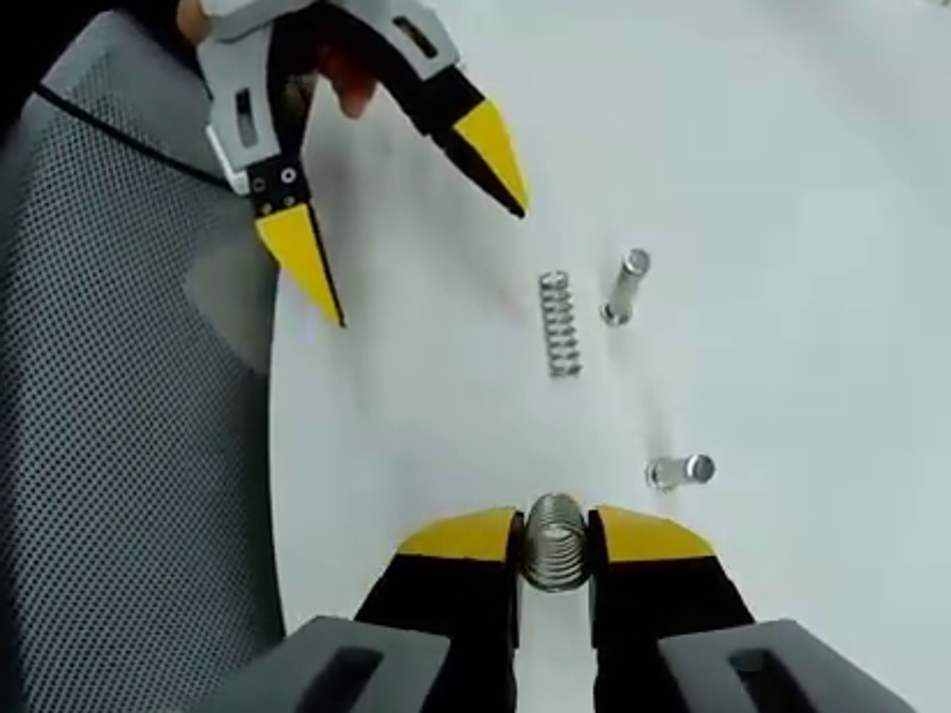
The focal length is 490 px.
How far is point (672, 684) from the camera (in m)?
0.04
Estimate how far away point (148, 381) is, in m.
0.19
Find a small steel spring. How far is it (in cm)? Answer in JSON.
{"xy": [557, 308], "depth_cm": 25.1}
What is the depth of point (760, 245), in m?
0.27
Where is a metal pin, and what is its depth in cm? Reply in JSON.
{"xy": [635, 261], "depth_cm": 19.9}
